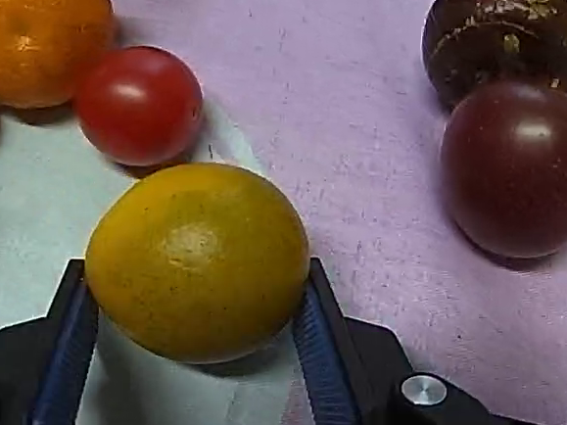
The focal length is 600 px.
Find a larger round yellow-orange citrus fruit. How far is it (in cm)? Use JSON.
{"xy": [195, 262], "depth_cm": 9.5}
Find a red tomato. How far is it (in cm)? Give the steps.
Pixel: (141, 99)
Edge pixels: (87, 70), (193, 141)
Span in pixels = √((193 − 87)² + (141 − 70)²) = 128 px
True span ≈ 3.1 cm
Depth = focal length × true span ÷ span in pixels = 600 × 3.1 ÷ 128 = 14.5 cm
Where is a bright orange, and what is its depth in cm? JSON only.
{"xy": [32, 20], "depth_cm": 14.7}
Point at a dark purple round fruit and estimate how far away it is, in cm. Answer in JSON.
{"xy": [527, 152], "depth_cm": 10.2}
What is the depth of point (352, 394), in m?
0.076
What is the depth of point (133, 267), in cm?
9.8
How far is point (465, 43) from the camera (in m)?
0.126
